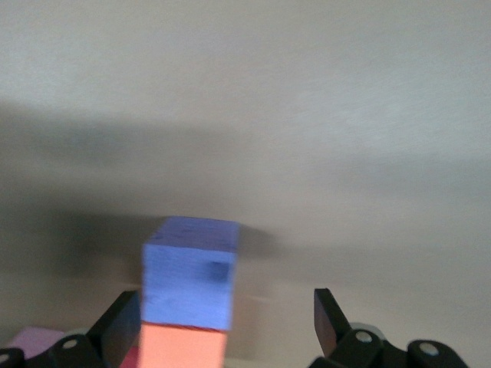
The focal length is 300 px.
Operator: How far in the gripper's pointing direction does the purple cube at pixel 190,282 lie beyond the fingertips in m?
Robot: 0.038 meters
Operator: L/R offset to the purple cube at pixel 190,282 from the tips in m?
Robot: left by 0.028 meters
